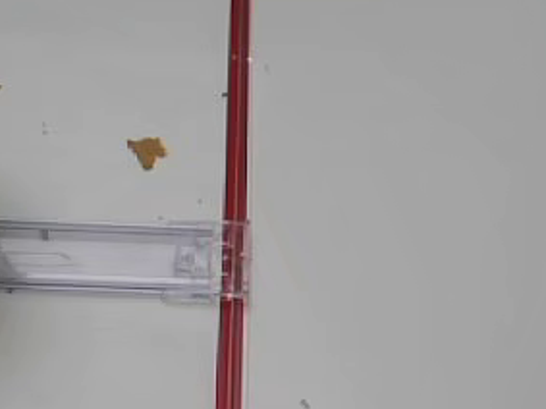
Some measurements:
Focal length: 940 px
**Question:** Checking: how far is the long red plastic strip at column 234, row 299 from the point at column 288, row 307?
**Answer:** Approximately 0.9 inches

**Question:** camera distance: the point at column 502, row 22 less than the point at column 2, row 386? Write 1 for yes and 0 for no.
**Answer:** 0

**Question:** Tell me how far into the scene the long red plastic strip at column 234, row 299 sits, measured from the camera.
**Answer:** Approximately 15.7 inches

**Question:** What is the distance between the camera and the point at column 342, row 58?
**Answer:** Approximately 19.4 inches

